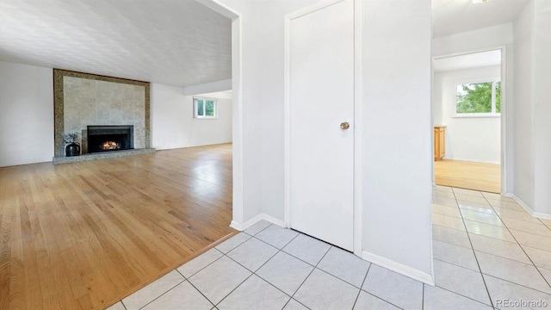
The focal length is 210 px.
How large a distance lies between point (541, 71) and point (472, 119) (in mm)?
3861

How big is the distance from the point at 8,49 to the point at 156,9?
12.4 feet

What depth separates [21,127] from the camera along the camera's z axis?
5.06 metres

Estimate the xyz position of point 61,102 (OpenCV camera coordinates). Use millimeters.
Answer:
(-5583, -1382, 5582)

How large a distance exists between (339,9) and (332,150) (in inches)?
41.3

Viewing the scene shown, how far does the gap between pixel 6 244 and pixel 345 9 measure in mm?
3193

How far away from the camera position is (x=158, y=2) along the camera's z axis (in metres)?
2.54

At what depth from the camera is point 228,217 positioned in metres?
2.28

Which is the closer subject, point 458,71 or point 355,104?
point 355,104

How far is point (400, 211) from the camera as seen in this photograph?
139 centimetres

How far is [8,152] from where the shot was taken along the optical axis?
4941mm

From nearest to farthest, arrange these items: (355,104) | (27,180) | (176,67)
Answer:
1. (355,104)
2. (27,180)
3. (176,67)

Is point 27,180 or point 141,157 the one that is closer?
point 27,180

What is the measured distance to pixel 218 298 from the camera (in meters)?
1.21

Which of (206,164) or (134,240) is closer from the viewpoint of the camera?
(134,240)

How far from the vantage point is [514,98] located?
2828 millimetres

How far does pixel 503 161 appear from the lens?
2.98 m

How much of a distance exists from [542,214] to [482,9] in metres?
2.41

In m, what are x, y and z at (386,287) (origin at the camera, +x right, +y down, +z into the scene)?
(0.67, 0.79, 1.28)

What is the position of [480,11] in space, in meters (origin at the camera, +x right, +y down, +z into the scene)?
(2.52, -1.76, 2.62)

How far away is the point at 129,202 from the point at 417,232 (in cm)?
300

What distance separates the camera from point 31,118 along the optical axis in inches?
204

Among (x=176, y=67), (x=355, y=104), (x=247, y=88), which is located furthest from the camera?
(x=176, y=67)
